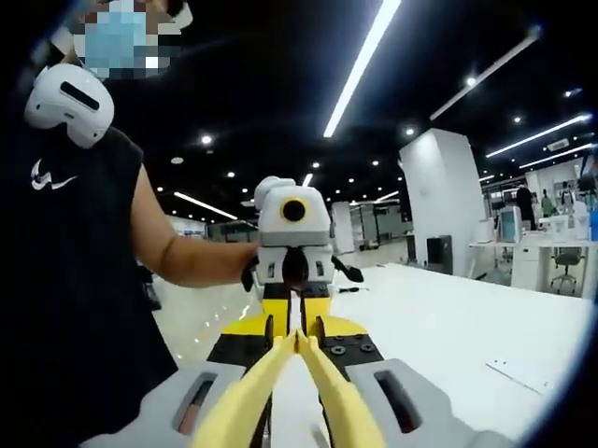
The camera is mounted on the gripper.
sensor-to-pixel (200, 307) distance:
3.46 meters
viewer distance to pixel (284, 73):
1.65 meters
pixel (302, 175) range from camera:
4.60 meters
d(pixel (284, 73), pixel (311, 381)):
2.45 meters
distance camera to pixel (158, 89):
1.41 meters
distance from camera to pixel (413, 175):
2.91 meters
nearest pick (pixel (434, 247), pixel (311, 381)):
pixel (311, 381)
